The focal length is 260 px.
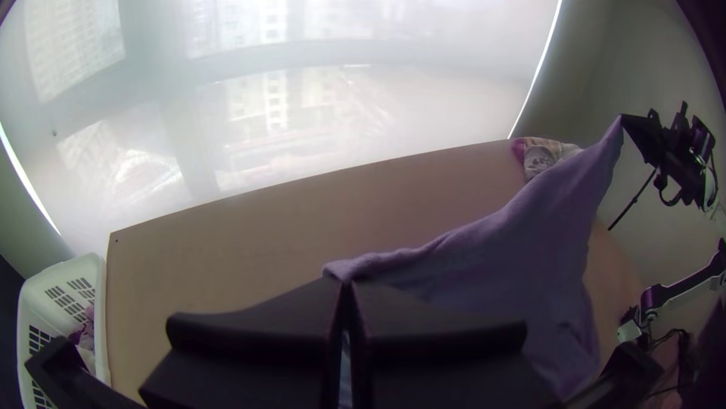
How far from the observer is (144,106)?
44.1 cm

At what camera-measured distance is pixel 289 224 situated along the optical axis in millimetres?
425

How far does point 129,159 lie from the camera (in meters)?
0.502

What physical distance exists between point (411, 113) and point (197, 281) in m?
0.758

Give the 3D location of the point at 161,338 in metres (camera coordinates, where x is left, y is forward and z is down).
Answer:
(0.260, 0.270, 0.182)

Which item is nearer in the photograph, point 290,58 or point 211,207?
point 211,207

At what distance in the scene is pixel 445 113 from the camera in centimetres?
83.9

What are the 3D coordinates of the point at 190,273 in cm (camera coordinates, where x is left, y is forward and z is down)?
(23.9, 34.5, 9.8)

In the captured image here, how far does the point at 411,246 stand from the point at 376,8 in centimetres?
56.7

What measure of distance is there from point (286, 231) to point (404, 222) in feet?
0.662

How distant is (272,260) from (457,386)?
37.0 cm

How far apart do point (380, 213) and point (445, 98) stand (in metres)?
0.585

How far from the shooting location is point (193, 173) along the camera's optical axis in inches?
25.26

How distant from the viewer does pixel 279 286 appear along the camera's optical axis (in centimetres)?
35.1

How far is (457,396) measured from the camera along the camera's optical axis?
0.032m

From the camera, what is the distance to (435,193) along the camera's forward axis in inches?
19.87

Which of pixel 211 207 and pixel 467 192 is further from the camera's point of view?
pixel 467 192

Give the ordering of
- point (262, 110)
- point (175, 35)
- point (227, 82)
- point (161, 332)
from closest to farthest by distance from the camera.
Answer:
point (161, 332) < point (175, 35) < point (227, 82) < point (262, 110)

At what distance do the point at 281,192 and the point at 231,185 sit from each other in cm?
34.7

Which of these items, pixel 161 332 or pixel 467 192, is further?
pixel 467 192

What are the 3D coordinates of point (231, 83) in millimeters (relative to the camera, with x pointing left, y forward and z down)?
(270, 527, -299)

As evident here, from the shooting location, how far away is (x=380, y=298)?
0.068m

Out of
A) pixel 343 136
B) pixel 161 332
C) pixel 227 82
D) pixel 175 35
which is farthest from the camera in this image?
pixel 343 136
